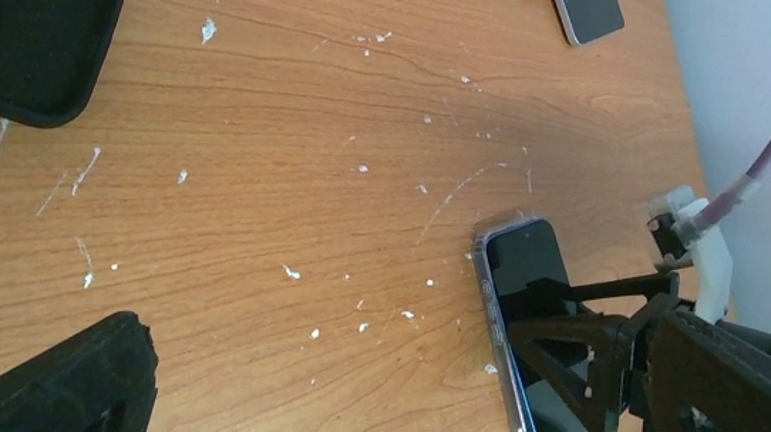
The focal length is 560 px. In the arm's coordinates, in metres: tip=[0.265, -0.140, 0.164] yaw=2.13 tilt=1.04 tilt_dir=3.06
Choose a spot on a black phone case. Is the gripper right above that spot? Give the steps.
Black phone case: at (13, 13)
Where the gripper would land: (94, 339)
Gap right in the image ≈ -0.048 m
Gap up in the image ≈ 0.112 m
Image right, in the arm's axes = (cos(yaw), sin(yaw)) = (cos(2.13), sin(2.13)) = (-0.531, 0.848)
Image up, in the arm's axes = (-sin(yaw), cos(yaw)) = (-0.848, -0.531)
Move = gap right × image right + gap up × image up = -0.048 × (-0.531, 0.848) + 0.112 × (-0.848, -0.531) = (-0.069, -0.100) m
Goal = tip + move = (0.265, -0.140) + (-0.069, -0.100) = (0.196, -0.240) m
Distance to move = √((-0.069)² + (-0.100)²) = 0.121 m
Lined up (within 0.02 m)? 0.121 ≥ 0.02, so no
